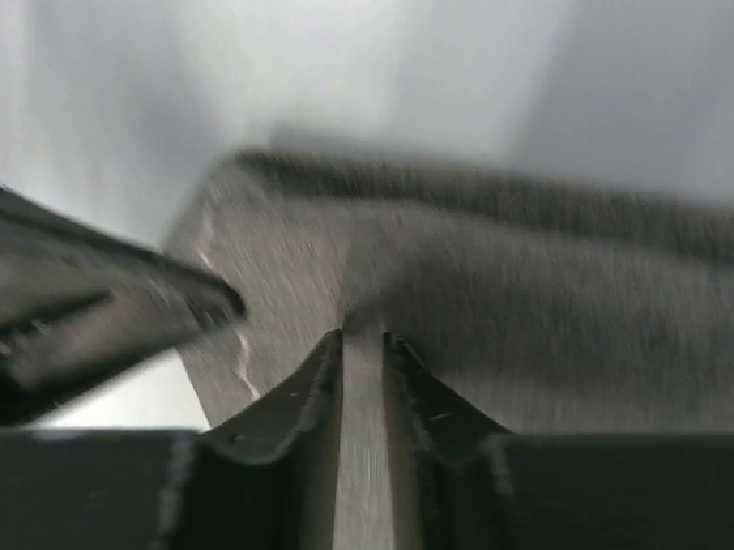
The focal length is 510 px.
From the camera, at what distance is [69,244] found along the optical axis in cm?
13.9

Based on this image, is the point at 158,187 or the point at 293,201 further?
the point at 158,187

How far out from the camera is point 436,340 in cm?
14.3

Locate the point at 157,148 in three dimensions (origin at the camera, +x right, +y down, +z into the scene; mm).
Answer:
(-82, -50, 201)

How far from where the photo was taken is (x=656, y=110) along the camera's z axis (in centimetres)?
11.0

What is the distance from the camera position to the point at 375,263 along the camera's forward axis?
14.7cm

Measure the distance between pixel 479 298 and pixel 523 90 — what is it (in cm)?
5.2

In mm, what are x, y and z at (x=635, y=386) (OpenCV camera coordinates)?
(64, 26, 120)

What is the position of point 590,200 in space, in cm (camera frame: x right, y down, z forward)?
(5.3, -1.8, 12.0)

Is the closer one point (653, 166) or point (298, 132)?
point (653, 166)

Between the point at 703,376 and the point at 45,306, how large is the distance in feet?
0.554

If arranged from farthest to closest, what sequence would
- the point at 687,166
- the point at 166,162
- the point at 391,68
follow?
the point at 166,162
the point at 391,68
the point at 687,166

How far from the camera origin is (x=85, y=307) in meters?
0.145

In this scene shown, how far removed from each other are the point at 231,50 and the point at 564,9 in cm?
10.5

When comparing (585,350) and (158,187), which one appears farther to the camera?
(158,187)

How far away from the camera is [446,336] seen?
5.57 inches

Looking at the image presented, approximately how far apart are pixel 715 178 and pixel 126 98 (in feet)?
0.659

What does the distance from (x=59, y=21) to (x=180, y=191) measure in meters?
0.093

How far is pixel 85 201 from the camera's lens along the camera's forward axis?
23.5 centimetres

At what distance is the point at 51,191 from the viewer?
24.8 cm

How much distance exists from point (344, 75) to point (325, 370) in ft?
0.287

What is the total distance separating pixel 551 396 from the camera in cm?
13.1

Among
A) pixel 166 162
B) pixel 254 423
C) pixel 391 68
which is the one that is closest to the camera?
pixel 254 423
